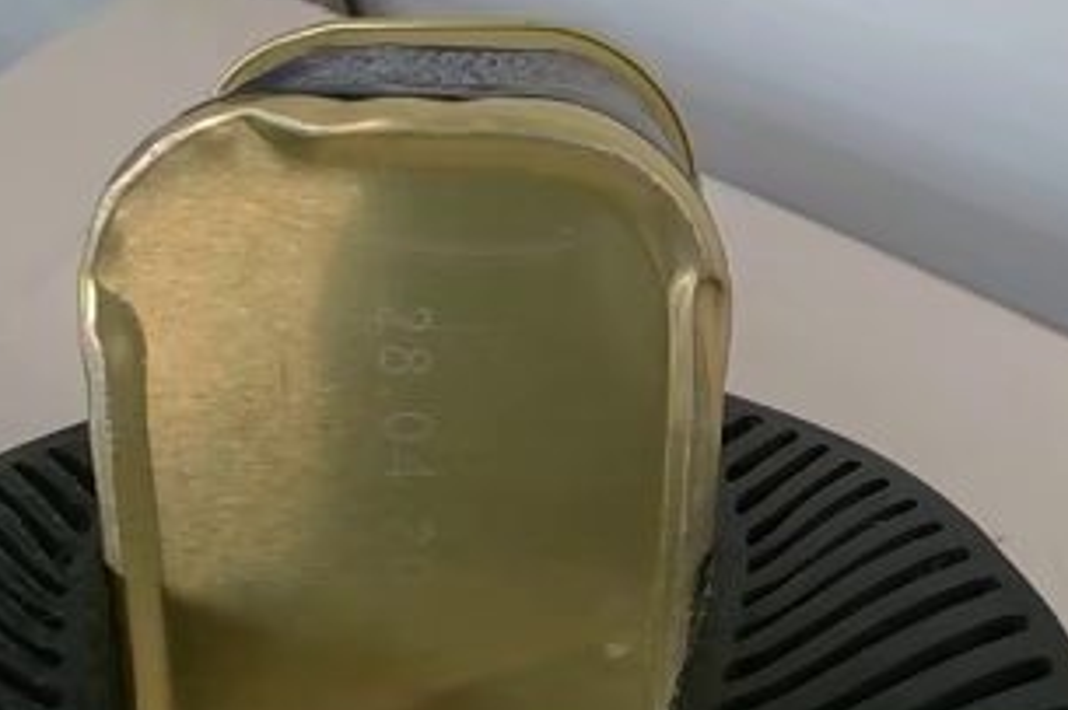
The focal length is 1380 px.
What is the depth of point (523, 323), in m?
0.094
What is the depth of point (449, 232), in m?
0.092
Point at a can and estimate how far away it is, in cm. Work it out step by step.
Pixel: (404, 288)
Edge pixels: (106, 561), (702, 561)
Size in the image = 702 − 106 = 596 px
Physical size ≈ 4.3 cm
Distance = focal length × physical size / size in the image = 1380 × 4.3 / 596 = 10.0 cm
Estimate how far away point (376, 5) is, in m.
0.596
